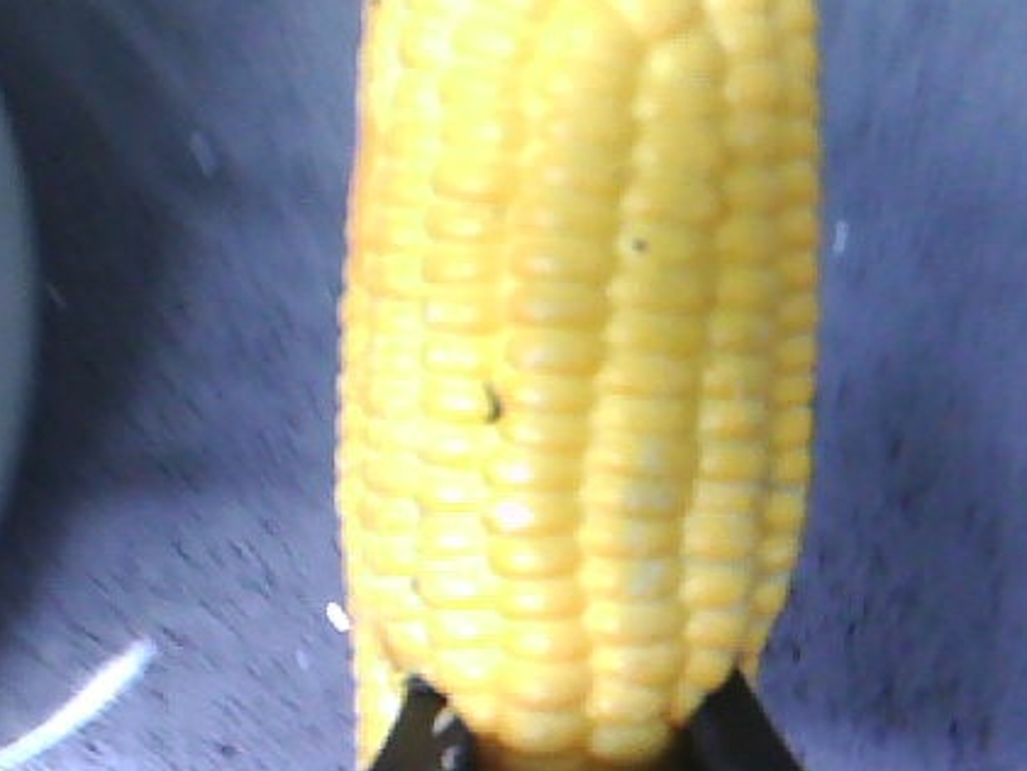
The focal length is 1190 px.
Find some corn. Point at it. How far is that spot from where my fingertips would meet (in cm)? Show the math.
Where the fingertips would meet: at (550, 757), depth ≈ 11.7 cm
Corn: at (579, 306), depth ≈ 9.4 cm
Forward = object depth − fingertip depth = 9.4 − 11.7 = -2.3 cm
Right of the fingertips ≈ 0.2 cm
Down from the fingertips ≈ -4.2 cm
Total distance = √(forward² + right² + down²) = √((-2.3)² + 0.2² + (-4.2)²) = 4.8 cm
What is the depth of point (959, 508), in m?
0.268
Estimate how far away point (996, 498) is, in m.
0.268
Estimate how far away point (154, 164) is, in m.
0.282
